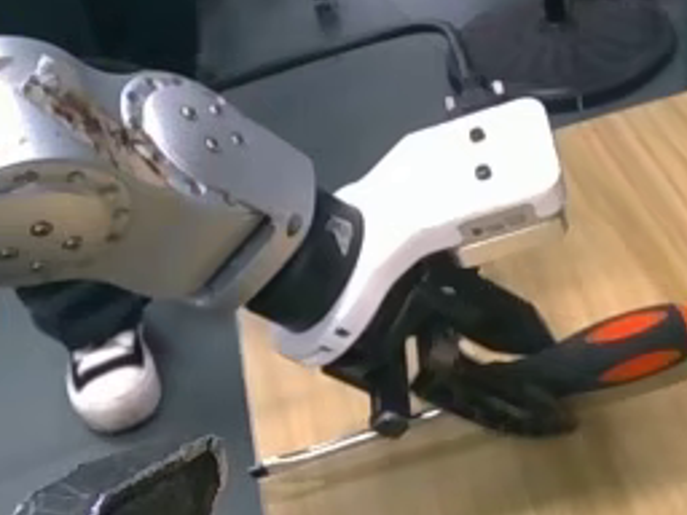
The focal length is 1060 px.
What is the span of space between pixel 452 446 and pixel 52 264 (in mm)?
175

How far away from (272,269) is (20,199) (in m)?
0.093

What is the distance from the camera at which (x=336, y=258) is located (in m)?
0.377

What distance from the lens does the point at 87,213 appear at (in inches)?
12.50

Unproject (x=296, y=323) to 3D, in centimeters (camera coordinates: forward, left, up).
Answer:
(38.6, 1.6, -2.4)

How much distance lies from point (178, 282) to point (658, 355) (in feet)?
0.619

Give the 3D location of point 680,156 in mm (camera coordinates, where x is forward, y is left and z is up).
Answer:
(531, -173, 52)

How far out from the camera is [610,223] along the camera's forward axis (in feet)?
1.657

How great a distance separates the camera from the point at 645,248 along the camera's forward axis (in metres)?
0.484

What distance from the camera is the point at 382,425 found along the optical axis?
402 millimetres

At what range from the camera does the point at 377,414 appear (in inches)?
15.80

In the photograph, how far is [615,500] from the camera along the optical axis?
0.377 metres

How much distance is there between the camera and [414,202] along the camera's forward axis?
1.228 ft

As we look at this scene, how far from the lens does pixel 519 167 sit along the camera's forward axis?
363mm

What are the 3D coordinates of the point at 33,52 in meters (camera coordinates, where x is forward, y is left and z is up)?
(0.320, 0.087, 0.058)

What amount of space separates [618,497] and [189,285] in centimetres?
17.2

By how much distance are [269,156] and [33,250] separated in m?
0.087

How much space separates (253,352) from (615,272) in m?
0.170
